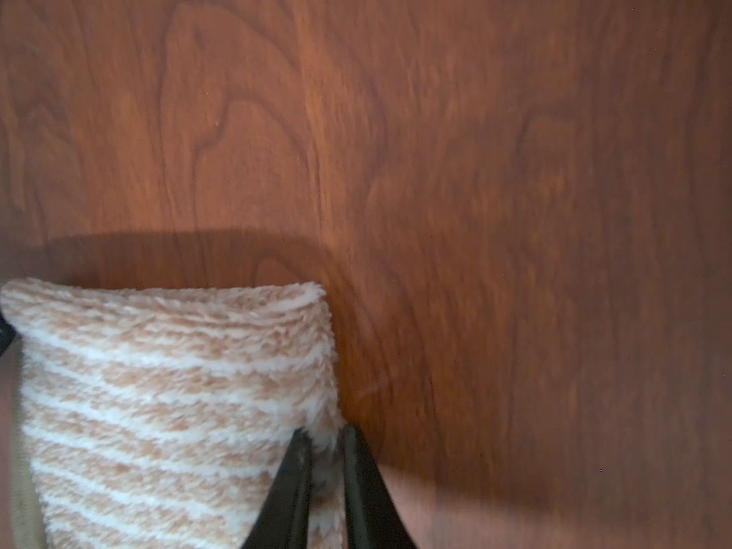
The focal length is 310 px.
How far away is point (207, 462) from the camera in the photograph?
90 mm

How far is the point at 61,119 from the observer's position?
9.9cm

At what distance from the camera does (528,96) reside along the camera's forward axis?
0.078 meters

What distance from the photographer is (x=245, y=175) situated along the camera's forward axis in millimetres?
92

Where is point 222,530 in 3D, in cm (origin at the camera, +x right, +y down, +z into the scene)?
(-4.5, 7.5, 9.3)

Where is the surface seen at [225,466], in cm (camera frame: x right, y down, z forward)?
(-4.3, 5.5, 9.1)

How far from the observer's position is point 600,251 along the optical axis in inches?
3.17

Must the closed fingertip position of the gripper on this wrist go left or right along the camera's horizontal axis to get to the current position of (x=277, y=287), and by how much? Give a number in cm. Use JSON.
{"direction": "left", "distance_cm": 1.8}

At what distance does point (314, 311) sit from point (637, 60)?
0.305ft

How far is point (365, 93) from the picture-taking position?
8.3 cm

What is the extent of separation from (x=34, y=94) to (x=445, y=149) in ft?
0.481

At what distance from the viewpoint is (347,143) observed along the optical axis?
3.37 inches

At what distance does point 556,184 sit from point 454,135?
27 mm

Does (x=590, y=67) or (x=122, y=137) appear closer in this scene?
(x=590, y=67)

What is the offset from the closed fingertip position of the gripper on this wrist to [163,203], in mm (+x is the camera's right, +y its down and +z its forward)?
(-59, -72, 2)

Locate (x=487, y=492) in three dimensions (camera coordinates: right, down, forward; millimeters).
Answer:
(34, 59, 94)

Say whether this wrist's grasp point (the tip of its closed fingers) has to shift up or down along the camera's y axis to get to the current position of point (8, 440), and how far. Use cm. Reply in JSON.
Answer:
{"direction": "down", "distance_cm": 2.4}

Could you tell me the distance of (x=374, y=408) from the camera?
96 millimetres

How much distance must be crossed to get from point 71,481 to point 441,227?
143 millimetres

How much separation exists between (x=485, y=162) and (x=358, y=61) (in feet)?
0.137

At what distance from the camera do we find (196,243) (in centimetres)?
9.8

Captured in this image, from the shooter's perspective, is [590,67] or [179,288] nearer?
[590,67]

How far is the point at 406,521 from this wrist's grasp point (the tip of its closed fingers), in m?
0.032

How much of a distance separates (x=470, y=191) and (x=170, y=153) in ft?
0.306
